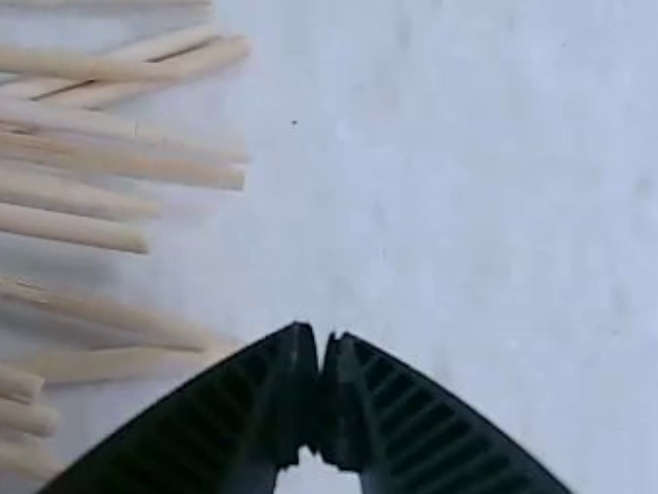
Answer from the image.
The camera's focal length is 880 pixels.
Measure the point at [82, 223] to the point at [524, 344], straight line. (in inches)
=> 4 inches.
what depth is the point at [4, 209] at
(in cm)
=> 18 centimeters.
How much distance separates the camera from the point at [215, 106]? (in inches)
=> 8 inches.
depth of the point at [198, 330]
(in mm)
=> 187 millimeters.
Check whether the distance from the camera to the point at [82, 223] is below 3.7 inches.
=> No.
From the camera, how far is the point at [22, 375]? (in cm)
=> 17 centimeters.
